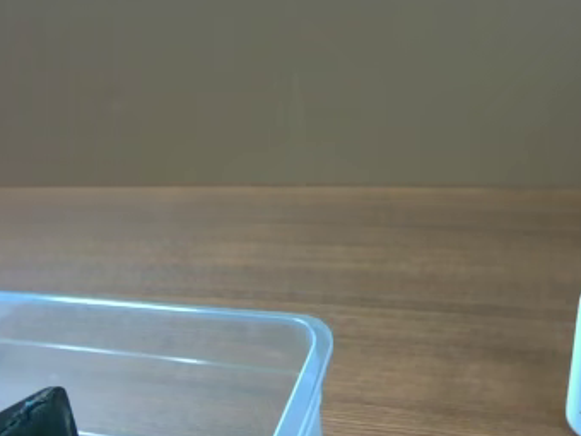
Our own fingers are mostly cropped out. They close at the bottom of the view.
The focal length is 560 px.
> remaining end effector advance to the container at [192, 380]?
164 millimetres
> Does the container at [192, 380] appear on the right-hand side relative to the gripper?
no
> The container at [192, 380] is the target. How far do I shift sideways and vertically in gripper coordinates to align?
left 90 millimetres, then down 137 millimetres
